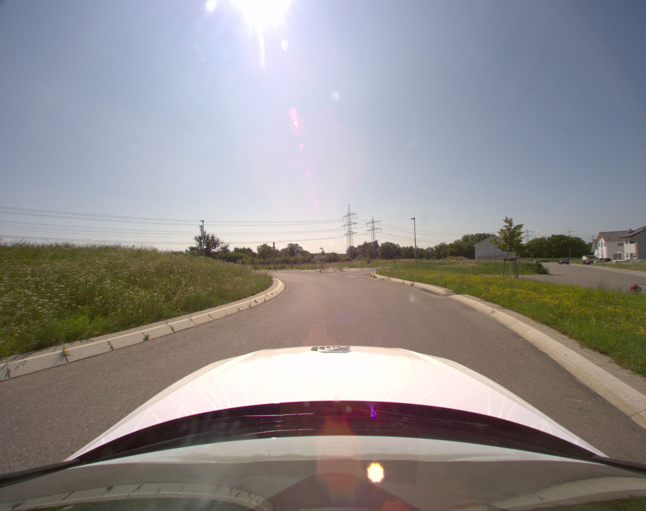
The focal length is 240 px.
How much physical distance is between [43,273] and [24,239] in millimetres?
3839

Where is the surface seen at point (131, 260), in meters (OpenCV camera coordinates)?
(-8.48, 0.29, 10.44)

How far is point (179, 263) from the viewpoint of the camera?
414 inches

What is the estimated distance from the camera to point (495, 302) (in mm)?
6887

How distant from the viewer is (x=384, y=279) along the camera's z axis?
50.7ft

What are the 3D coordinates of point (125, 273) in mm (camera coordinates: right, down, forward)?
(-6795, 651, 8121)

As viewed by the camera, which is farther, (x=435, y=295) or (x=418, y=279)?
(x=418, y=279)

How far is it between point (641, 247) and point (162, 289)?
75.5 m

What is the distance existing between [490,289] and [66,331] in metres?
10.4

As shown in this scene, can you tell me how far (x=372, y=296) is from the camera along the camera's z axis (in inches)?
364

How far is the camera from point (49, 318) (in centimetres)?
457

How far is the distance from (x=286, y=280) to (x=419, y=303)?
33.3 ft

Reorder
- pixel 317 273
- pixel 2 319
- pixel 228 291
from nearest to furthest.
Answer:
pixel 2 319
pixel 228 291
pixel 317 273

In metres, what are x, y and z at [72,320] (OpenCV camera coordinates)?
(-4.83, 1.24, 4.57)

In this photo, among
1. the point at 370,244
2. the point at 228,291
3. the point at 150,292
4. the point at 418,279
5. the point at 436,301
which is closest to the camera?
the point at 150,292

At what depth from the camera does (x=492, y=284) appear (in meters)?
8.97

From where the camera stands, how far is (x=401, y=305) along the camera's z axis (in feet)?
24.1

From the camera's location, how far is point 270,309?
707 cm

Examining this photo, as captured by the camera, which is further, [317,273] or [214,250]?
[214,250]

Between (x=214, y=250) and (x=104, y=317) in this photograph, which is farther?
(x=214, y=250)

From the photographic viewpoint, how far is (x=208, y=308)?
6.80 meters

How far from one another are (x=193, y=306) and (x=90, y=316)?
199cm

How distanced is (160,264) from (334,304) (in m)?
6.84
